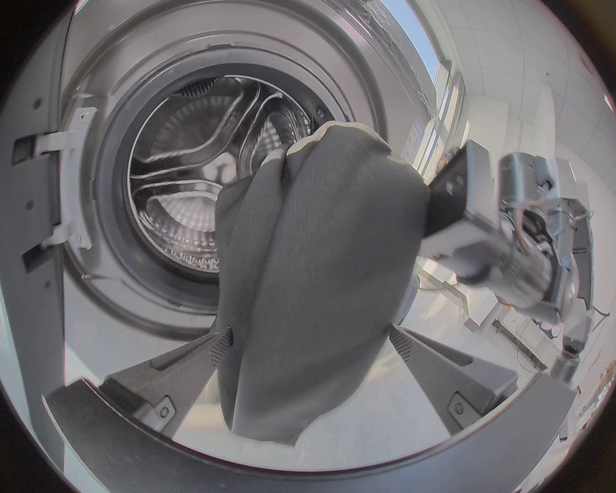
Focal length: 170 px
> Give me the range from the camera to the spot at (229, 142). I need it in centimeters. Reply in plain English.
The z-distance from the camera to the spot at (229, 142) is 33.9 cm.
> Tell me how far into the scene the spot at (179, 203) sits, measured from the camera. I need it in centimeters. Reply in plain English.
Relative to the camera, the spot at (179, 203) sits at a depth of 35.0 cm.
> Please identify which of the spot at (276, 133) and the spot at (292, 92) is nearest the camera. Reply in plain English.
Between the spot at (292, 92) and the spot at (276, 133), the nearer to the camera turns out to be the spot at (292, 92).
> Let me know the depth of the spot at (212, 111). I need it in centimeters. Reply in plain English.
Seen from the camera, the spot at (212, 111) lies at a depth of 29.3 cm.
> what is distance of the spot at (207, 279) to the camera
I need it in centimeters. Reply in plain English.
The spot at (207, 279) has a depth from the camera of 24.7 cm.
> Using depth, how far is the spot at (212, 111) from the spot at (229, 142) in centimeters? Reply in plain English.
Straight-line distance, the spot at (212, 111) to the spot at (229, 142): 9.1 cm.
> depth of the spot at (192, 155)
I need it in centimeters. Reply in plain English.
The camera is separated from the spot at (192, 155) by 30.9 cm.
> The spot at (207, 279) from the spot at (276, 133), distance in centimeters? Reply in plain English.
The actual distance between the spot at (207, 279) and the spot at (276, 133) is close to 41.5 cm.
